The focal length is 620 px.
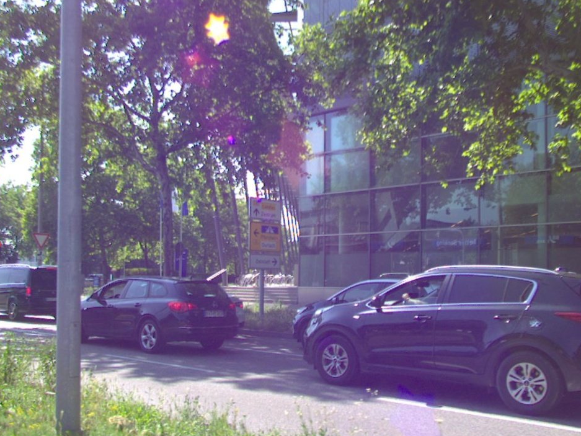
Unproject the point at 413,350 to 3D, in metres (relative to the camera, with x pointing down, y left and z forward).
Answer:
(1.59, -1.51, 7.56)

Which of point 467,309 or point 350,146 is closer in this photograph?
point 467,309

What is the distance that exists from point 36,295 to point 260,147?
9.40m

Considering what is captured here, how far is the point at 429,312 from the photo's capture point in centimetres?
760

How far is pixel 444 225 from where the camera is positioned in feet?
84.1

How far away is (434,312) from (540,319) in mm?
1235

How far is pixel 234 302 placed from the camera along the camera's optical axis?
41.0 ft

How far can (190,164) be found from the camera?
2737 cm

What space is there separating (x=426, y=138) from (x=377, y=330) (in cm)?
1106

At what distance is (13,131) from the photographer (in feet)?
74.5

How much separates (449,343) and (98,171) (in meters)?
50.7

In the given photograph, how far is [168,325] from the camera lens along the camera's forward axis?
37.5ft

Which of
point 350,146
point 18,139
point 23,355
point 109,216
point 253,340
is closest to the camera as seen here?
point 23,355

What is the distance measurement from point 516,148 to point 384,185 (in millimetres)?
9503

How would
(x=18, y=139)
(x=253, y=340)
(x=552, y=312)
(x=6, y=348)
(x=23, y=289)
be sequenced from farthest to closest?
(x=18, y=139)
(x=23, y=289)
(x=253, y=340)
(x=6, y=348)
(x=552, y=312)

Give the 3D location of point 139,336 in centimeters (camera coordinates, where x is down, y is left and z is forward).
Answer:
(225, 296, 1199)

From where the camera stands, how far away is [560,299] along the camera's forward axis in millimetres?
6666

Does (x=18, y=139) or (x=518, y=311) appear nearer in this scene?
(x=518, y=311)

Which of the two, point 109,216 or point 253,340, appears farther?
point 109,216

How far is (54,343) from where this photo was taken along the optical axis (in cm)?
1303

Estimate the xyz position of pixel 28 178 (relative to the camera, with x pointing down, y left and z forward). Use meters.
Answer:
(-3.42, 23.64, 55.84)

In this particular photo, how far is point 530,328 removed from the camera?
264 inches

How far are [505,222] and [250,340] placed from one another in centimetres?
1324
